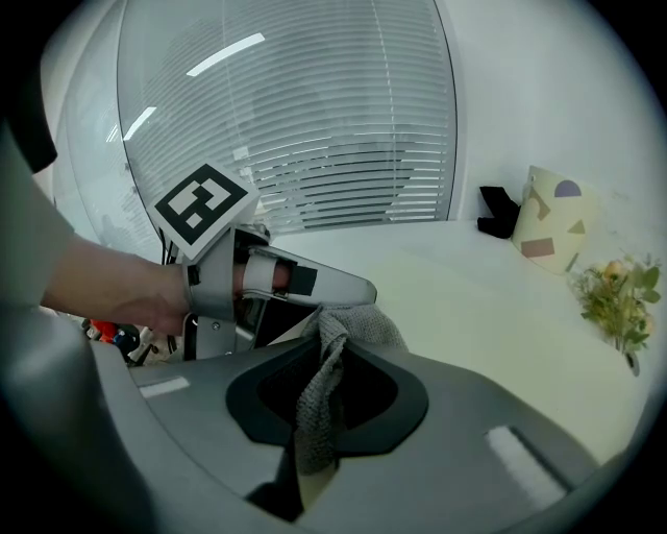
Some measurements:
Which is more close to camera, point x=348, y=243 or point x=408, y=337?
point x=408, y=337
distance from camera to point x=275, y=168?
36.5 cm
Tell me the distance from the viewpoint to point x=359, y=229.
40.2 cm
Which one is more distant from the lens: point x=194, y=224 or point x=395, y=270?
point x=395, y=270
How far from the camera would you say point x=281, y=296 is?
10.1 cm
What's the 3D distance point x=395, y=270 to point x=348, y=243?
13.4 cm
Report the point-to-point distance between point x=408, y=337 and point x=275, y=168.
45.9 cm
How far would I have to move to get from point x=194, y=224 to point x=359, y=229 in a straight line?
36.6 cm
